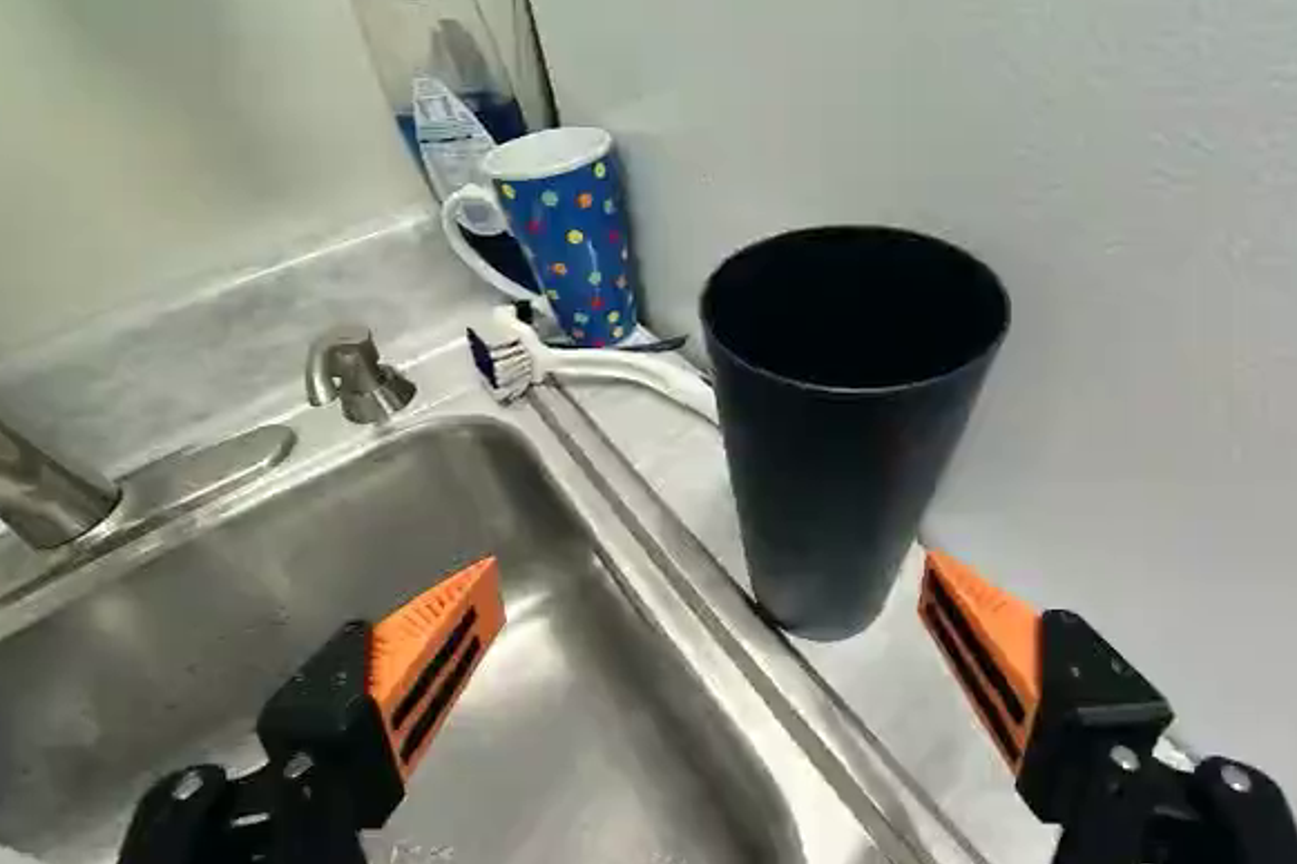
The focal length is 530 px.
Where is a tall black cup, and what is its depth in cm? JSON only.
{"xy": [851, 336], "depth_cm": 20.0}
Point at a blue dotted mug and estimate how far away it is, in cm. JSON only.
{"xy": [559, 197], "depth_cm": 33.6}
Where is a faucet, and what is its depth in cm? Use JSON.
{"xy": [344, 347], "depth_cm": 36.7}
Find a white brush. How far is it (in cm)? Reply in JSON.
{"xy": [514, 358], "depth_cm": 37.5}
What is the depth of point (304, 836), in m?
0.09
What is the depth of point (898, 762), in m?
0.22
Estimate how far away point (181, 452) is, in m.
0.39
